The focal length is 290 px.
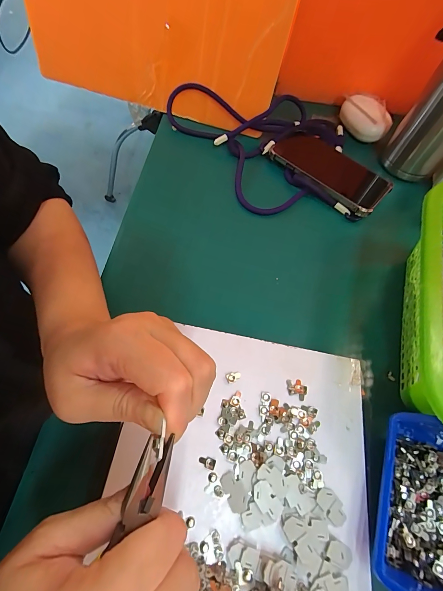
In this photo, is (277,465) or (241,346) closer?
(277,465)

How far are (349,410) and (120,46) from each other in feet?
1.868

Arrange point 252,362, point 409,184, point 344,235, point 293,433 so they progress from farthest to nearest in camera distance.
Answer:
point 409,184, point 344,235, point 252,362, point 293,433

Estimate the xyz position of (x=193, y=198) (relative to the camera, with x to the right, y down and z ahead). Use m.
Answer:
(-0.041, -0.136, 0.402)

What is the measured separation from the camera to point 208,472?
0.227 metres

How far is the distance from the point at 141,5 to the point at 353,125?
1.126 ft

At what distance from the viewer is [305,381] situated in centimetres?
26.7

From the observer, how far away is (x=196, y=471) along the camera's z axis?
0.226 m

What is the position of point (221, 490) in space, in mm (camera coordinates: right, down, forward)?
(0, 152, 222)

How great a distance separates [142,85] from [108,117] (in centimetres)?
130.2

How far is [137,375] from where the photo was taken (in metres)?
0.136

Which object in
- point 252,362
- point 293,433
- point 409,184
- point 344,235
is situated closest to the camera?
point 293,433

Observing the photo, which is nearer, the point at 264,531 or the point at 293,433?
the point at 264,531

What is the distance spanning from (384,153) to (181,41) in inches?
13.39

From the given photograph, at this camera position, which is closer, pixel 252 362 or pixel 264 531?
pixel 264 531

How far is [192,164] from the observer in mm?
422

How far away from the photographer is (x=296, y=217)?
0.387 meters

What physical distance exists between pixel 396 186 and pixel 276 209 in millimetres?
200

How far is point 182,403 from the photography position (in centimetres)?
13.4

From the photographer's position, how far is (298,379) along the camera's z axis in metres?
0.268

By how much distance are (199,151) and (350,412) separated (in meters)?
0.391

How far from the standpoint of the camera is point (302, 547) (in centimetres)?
20.6

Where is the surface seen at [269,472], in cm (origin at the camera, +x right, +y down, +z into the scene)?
(3.7, 14.0, 22.5)
